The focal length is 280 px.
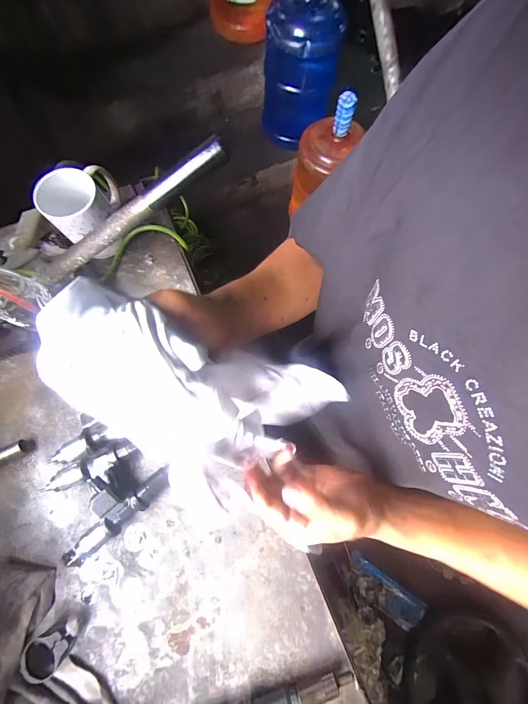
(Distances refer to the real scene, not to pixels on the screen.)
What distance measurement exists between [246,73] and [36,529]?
1465 millimetres

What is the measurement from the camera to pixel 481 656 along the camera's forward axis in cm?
106.7

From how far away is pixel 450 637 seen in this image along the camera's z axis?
1.101 m

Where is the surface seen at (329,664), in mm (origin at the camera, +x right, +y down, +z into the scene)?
(76, 363, 327)

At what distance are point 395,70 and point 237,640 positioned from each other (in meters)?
1.332

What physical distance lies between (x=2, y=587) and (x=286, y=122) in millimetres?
1400

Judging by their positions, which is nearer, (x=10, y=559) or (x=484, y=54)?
(x=484, y=54)

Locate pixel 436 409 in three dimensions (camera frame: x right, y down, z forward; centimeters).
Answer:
(11.9, 4.0, 19.5)

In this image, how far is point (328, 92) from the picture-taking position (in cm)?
104.0

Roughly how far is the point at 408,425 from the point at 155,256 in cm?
43.5

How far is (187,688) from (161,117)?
1.525 metres

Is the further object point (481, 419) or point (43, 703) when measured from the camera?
point (43, 703)

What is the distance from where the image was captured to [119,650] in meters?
0.332

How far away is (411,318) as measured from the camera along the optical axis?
191 mm

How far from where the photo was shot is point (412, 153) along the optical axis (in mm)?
179

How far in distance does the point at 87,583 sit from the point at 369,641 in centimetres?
56.4

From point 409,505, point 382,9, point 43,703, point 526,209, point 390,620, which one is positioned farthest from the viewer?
point 390,620

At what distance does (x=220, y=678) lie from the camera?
0.327m

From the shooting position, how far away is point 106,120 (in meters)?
1.096

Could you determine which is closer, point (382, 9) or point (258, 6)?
point (382, 9)

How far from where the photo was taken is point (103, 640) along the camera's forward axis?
33.5 centimetres

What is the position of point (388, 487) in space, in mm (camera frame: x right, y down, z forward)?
(123, 133, 277)

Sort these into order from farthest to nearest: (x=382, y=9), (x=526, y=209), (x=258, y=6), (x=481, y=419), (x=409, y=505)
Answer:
(x=258, y=6), (x=382, y=9), (x=409, y=505), (x=481, y=419), (x=526, y=209)
